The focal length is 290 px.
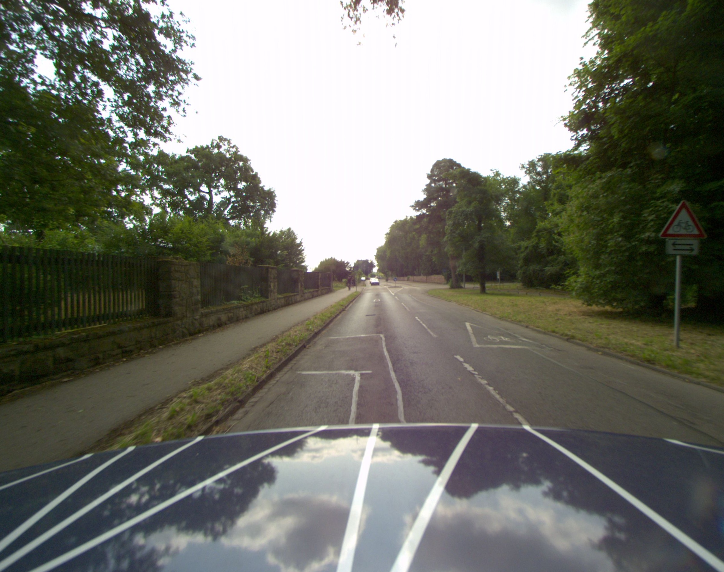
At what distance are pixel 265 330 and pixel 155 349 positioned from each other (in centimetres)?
325

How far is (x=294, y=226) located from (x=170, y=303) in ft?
115

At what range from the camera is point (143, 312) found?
6.62 m

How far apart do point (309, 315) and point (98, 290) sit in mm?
8001

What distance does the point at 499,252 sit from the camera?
78.6 ft

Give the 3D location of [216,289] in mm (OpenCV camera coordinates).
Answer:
(-4531, 101, 9419)

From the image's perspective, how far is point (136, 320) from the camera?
644 centimetres

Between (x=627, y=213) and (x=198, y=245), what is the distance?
3170cm

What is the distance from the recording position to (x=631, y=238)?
833cm

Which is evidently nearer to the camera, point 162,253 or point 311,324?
point 311,324

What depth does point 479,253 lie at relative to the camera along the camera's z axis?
24706 millimetres

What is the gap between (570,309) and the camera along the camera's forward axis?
1284 cm

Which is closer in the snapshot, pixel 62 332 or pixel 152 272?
pixel 62 332

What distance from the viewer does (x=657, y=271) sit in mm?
8377

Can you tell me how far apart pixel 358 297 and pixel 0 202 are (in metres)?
20.5

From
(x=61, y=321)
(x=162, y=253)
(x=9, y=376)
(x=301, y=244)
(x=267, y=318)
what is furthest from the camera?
(x=301, y=244)

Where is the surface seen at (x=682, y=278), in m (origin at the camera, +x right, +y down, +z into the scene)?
(9.11, -0.22, 7.84)

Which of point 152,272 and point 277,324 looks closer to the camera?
point 152,272

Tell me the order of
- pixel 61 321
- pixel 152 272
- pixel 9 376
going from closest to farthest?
pixel 9 376, pixel 61 321, pixel 152 272

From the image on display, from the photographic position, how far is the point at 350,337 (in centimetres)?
863

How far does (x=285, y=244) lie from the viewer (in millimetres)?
37605

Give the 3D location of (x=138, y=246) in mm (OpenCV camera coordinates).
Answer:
(-20386, -3669, 27763)

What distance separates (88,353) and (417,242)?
71343 millimetres
